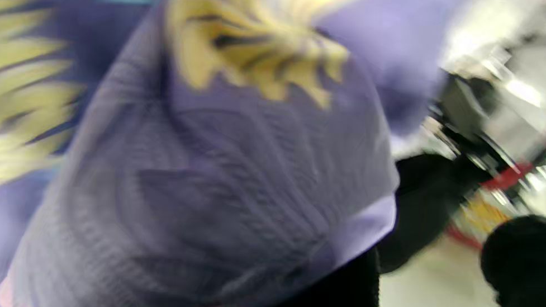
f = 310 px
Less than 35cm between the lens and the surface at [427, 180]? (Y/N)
Y.
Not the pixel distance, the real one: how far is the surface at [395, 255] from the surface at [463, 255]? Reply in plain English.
They're about 93.7cm apart.
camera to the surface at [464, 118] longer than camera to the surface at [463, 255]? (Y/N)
N.
